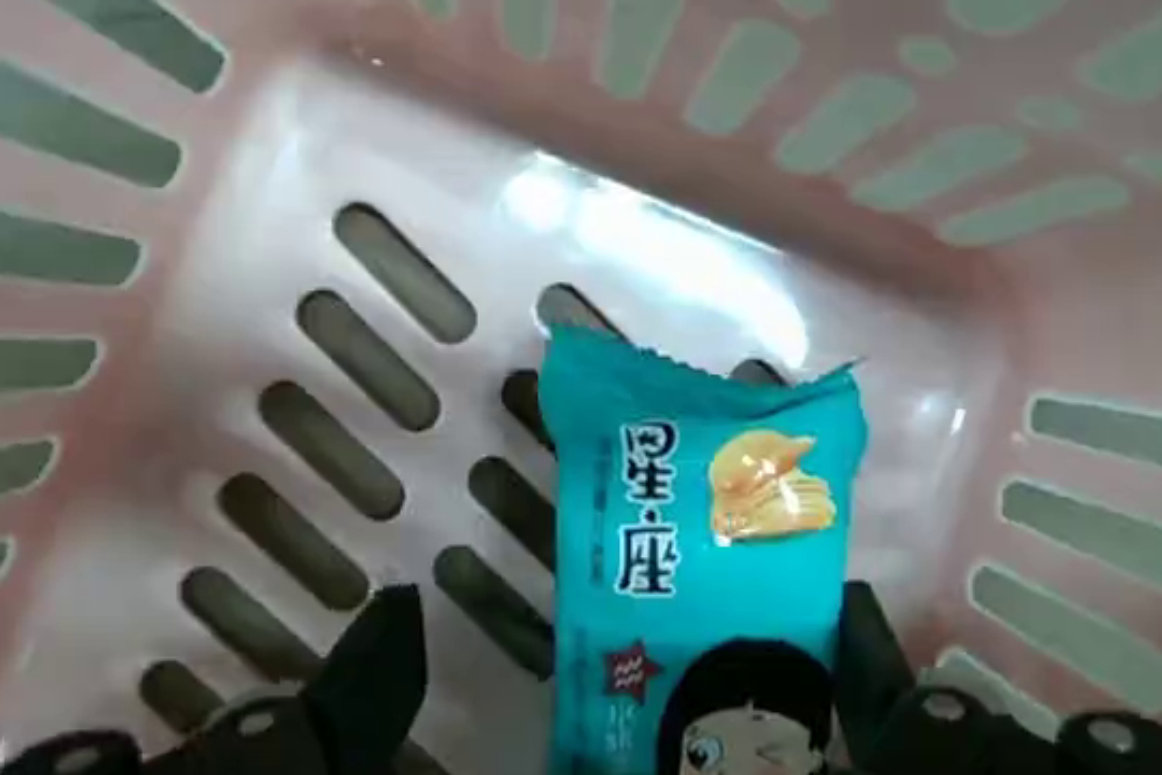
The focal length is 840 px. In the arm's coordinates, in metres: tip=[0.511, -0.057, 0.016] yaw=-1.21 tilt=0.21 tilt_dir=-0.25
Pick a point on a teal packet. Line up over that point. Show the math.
Teal packet: at (700, 586)
Where the gripper would land: (633, 601)
Offset right in the picture ≈ 0.007 m
Offset up in the picture ≈ 0.012 m
Picture right, in the arm's axes = (cos(yaw), sin(yaw)) = (cos(-1.21), sin(-1.21)) = (0.353, -0.936)
Picture up, in the arm's axes = (-sin(yaw), cos(yaw)) = (0.936, 0.353)
Move = offset right × picture right + offset up × picture up = 0.007 × (0.353, -0.936) + 0.012 × (0.936, 0.353) = (0.014, -0.002) m
Goal = tip + move = (0.511, -0.057) + (0.014, -0.002) = (0.525, -0.059) m
Distance to move = √(0.014² + (-0.002)²) = 0.014 m
Lined up before the move (within 0.02 m)? 0.014 < 0.02, so yes
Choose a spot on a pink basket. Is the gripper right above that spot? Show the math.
Pink basket: at (1109, 283)
Where the gripper would land: (633, 601)
Offset right in the picture ≈ 0.073 m
Offset up in the picture ≈ 0.057 m
Picture right, in the arm's axes = (cos(yaw), sin(yaw)) = (cos(-1.21), sin(-1.21)) = (0.353, -0.936)
Picture up, in the arm's axes = (-sin(yaw), cos(yaw)) = (0.936, 0.353)
Move = offset right × picture right + offset up × picture up = 0.073 × (0.353, -0.936) + 0.057 × (0.936, 0.353) = (0.079, -0.048) m
Goal = tip + move = (0.511, -0.057) + (0.079, -0.048) = (0.590, -0.105) m
Distance to move = √(0.079² + (-0.048)²) = 0.092 m
Lined up (within 0.02 m)? 0.092 ≥ 0.02, so no
